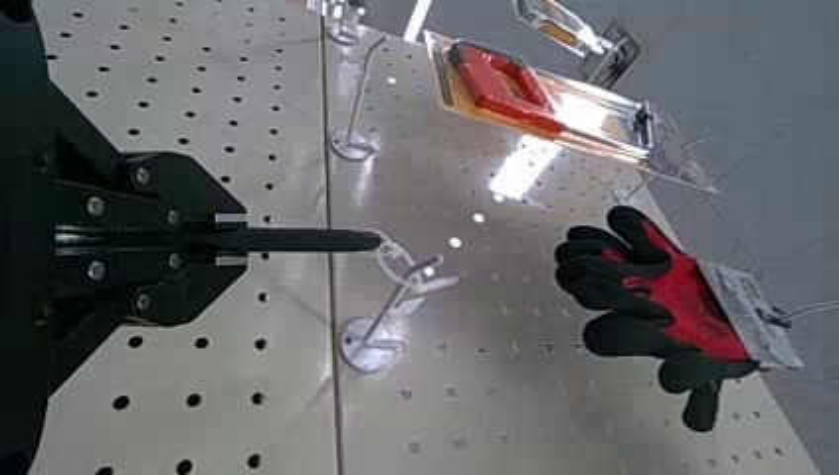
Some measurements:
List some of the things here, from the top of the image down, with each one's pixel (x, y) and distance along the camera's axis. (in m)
1. red tool in package: [503, 84]; 0.327 m
2. metal pegboard hook: [347, 143]; 0.350 m
3. red and black glove: [657, 297]; 0.254 m
4. metal pegboard hook: [367, 345]; 0.252 m

